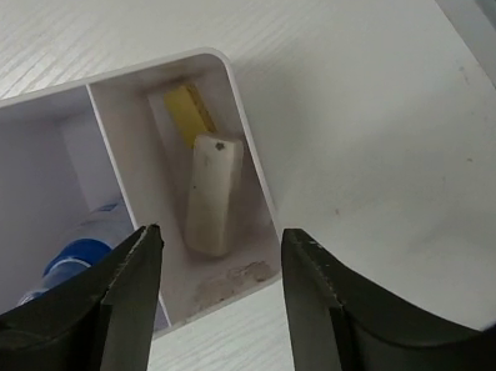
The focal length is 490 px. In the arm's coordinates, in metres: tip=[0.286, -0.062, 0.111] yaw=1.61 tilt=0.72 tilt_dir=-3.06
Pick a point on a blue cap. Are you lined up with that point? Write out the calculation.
Blue cap: pixel (80, 256)
Going straight down, the gripper lands at: (229, 189)
Gap right in the image ~ -0.045 m
Gap up in the image ~ -0.008 m
Image right, in the arm's axes = (cos(yaw), sin(yaw)) = (cos(1.61), sin(1.61)) = (-0.039, 0.999)
Image up, in the arm's axes = (-sin(yaw), cos(yaw)) = (-0.999, -0.039)
Move = gap right * image right + gap up * image up = -0.045 * (-0.039, 0.999) + (-0.008) * (-0.999, -0.039) = (0.010, -0.045) m
Goal = tip + move = (0.286, -0.062) + (0.010, -0.045) = (0.296, -0.107) m
Length of the move = sqrt(0.010**2 + (-0.045)**2) = 0.046 m
Lined up (within 0.02 m)? 0.046 >= 0.02, so no
